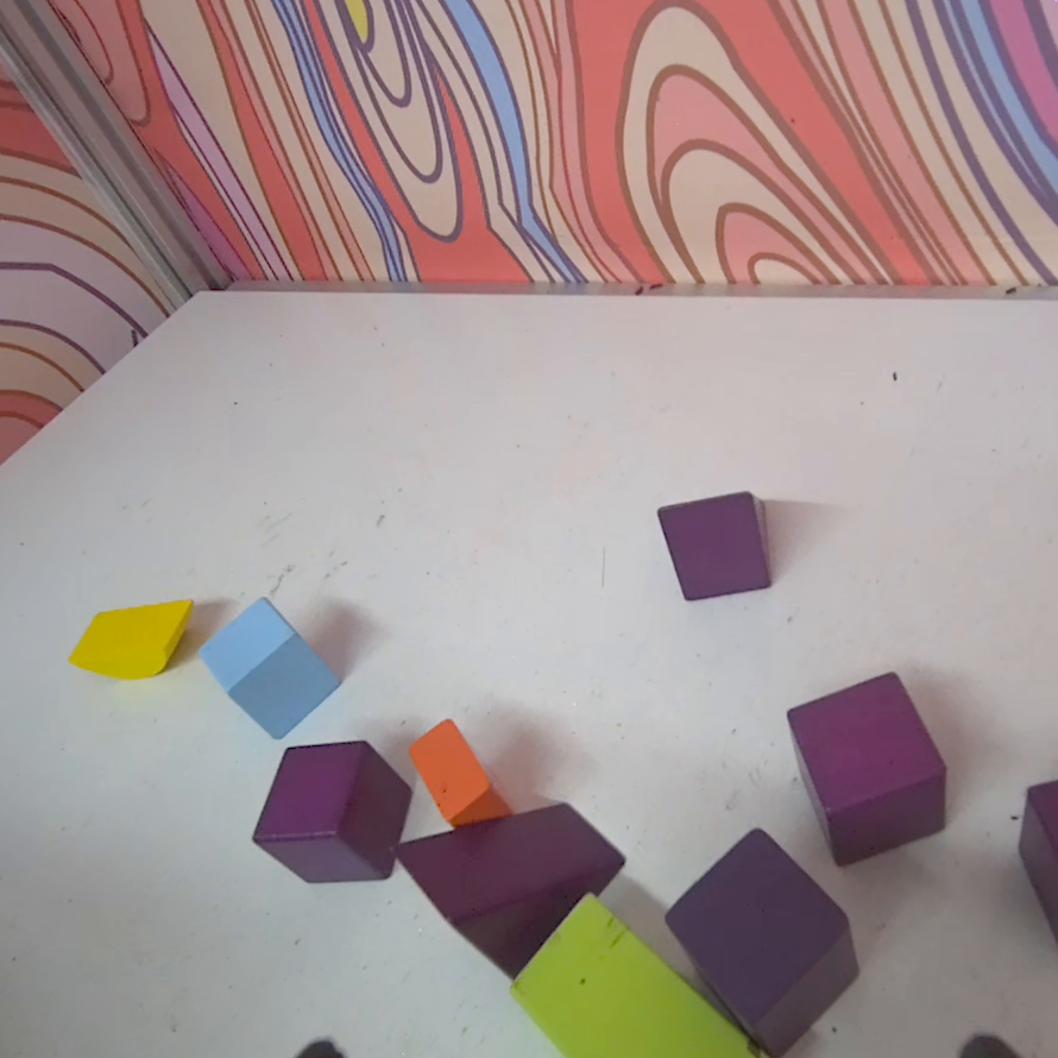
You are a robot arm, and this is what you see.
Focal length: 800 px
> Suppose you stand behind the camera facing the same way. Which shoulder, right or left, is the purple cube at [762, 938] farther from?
left
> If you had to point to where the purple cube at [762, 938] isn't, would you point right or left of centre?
left
